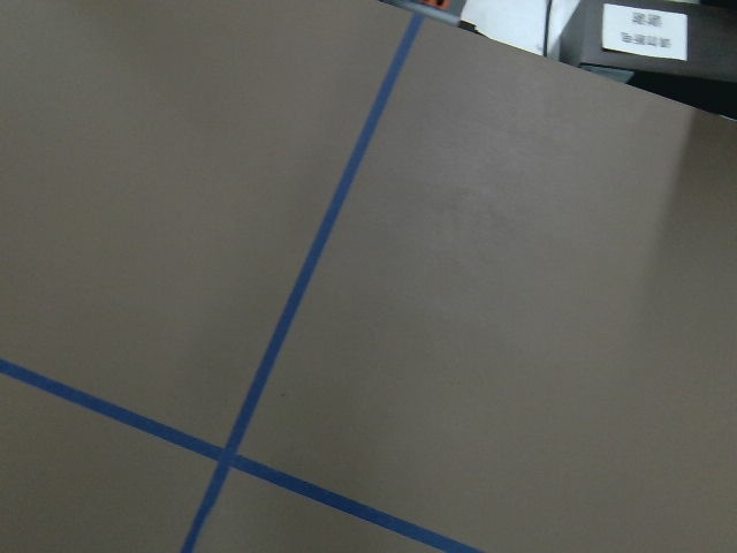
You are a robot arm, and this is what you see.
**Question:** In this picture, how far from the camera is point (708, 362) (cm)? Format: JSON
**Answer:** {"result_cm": 41.2}

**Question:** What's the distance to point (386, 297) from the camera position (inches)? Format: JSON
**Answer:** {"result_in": 16.5}

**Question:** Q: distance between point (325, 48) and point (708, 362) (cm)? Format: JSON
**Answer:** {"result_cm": 40.1}

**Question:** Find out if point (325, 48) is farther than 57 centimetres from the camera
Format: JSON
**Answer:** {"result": false}

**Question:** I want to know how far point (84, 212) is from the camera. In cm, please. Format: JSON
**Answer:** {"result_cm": 42.8}

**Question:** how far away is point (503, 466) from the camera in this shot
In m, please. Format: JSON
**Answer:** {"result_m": 0.397}

